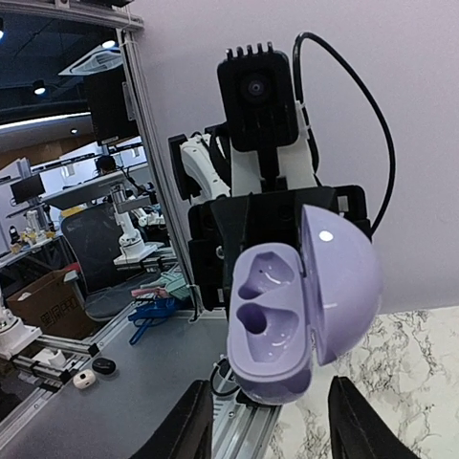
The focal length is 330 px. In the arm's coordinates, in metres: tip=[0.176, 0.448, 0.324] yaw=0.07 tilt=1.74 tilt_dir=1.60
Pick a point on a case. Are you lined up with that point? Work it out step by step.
Case: at (273, 320)
Spot straight below the gripper: (272, 394)
Offset right in the image: about 0.006 m
Offset up in the image: about -0.003 m
Image right, in the arm's axes = (cos(yaw), sin(yaw)) = (cos(0.07), sin(0.07)) = (0.998, 0.070)
Image up, in the arm's axes = (-sin(yaw), cos(yaw)) = (-0.070, 0.998)
Move = offset right * image right + offset up * image up = 0.006 * (0.998, 0.070) + (-0.003) * (-0.070, 0.998) = (0.006, -0.003) m
Target = tip + move = (0.176, 0.448) + (0.006, -0.003) = (0.182, 0.445) m
Distance to move = sqrt(0.006^2 + (-0.003)^2) = 0.007 m
Lined up (within 0.02 m)? 0.007 < 0.02, so yes
